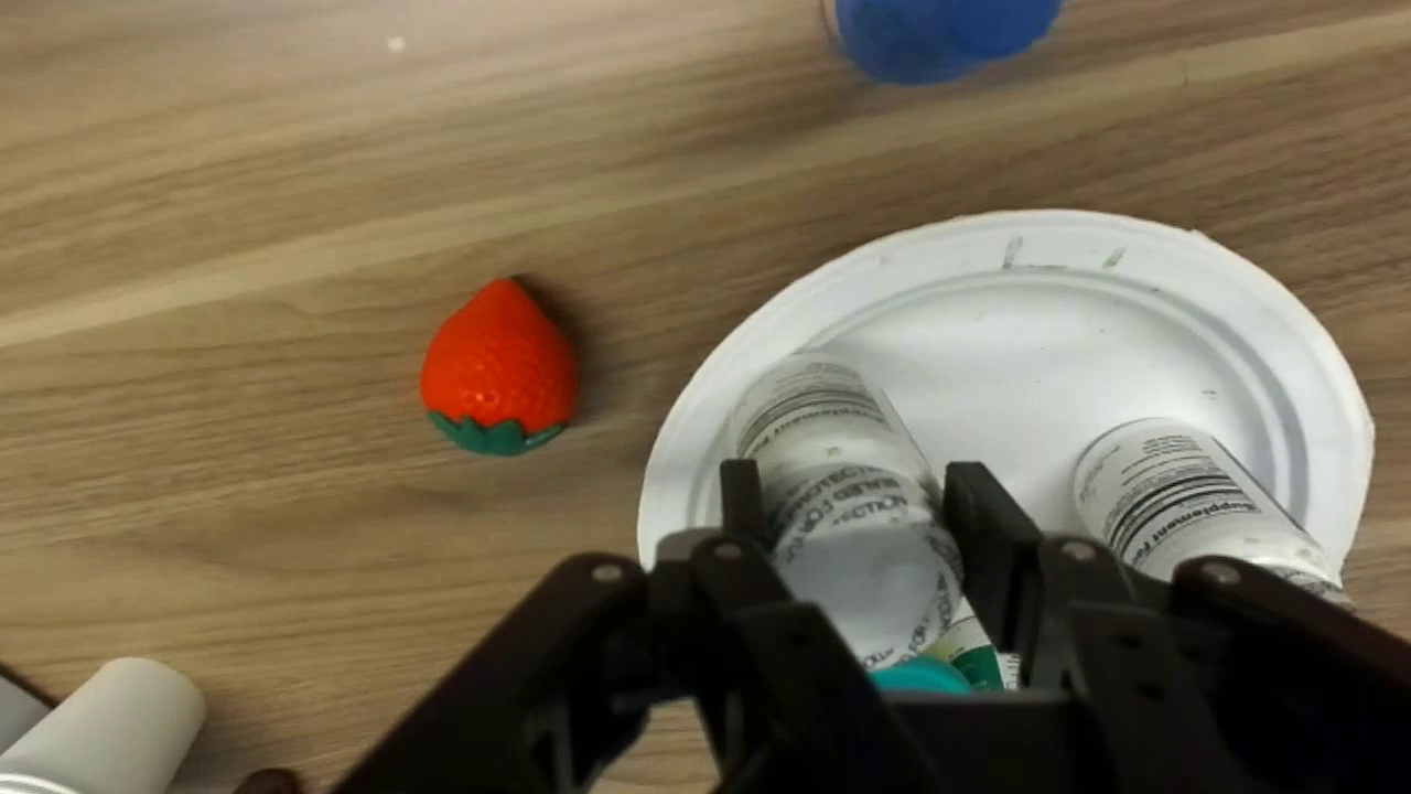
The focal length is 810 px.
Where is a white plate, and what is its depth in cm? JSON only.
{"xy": [1057, 236], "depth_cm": 20.5}
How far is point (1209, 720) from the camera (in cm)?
8.4
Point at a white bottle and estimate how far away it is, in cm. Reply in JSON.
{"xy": [821, 415], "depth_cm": 18.4}
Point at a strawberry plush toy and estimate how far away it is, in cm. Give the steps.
Position in the image: (502, 364)
Edge pixels: (449, 317), (552, 438)
Size in the image = sqrt((552 - 449)^2 + (438 - 317)^2) = 159 px
Physical size ≈ 4.3 cm
Distance = focal length * physical size / size in the image = 810 * 4.3 / 159 = 21.9 cm
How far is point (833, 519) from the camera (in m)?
0.149
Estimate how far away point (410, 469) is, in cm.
27.5
